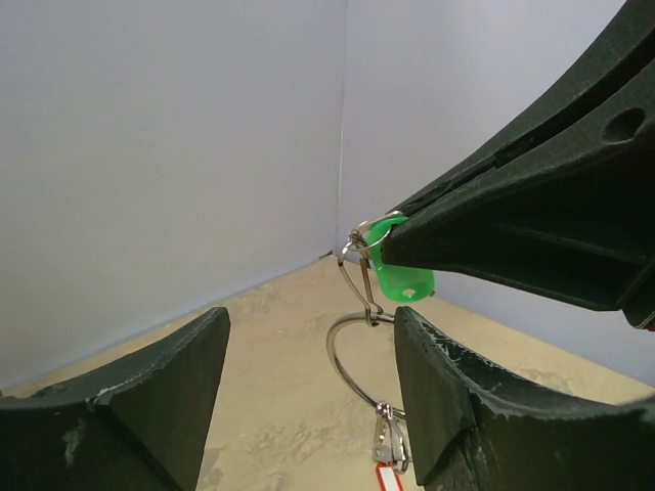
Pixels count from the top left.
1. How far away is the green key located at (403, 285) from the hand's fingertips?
~40 millimetres.
